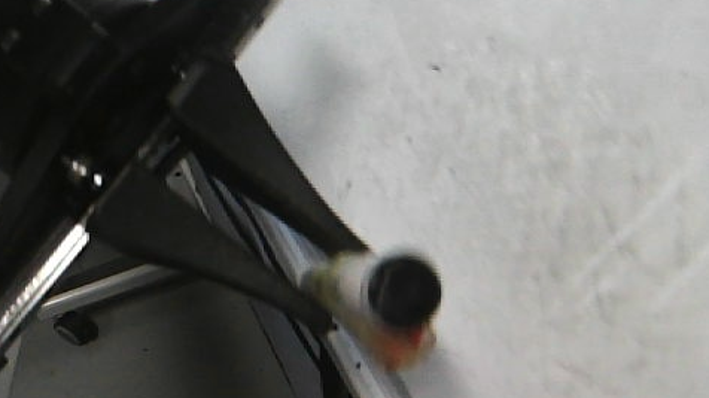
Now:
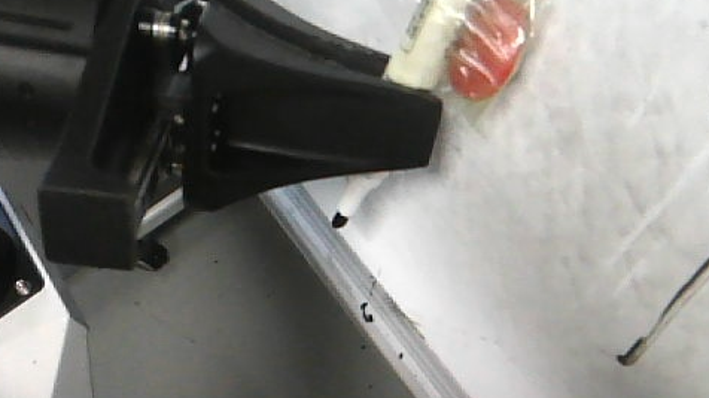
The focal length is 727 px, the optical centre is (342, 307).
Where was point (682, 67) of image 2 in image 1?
[668, 110]
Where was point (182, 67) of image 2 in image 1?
moved
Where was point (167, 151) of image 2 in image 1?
moved
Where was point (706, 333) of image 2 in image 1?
[658, 345]
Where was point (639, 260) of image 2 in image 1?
[605, 276]
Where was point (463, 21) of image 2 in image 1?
moved
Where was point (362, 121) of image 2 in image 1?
moved
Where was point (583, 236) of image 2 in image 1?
[556, 253]
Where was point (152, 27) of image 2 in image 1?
moved
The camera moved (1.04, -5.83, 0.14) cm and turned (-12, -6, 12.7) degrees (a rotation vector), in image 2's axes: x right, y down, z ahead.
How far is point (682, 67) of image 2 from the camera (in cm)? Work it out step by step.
In image 1: (668, 110)
Lens distortion: small
Without the rotation = (668, 110) rotated by (12, 6, -12.7) degrees = (723, -172)
Shift in y = -172 - 67 = -239 px
Pixels from centre = -172 - 307 = -479 px
Depth = (focal length × move down - pixels from centre × move ahead) / shift = (727 × (-5.83) - (-479) × 0.14) / (-239) = (-4238.41 - (-67.06)) / (-239) = -4171.35 / (-239) = 17.5 cm
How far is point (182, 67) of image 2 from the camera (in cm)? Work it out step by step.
In image 1: it moved, so can't triangulate
Depth by eye ≈ 19.4 cm
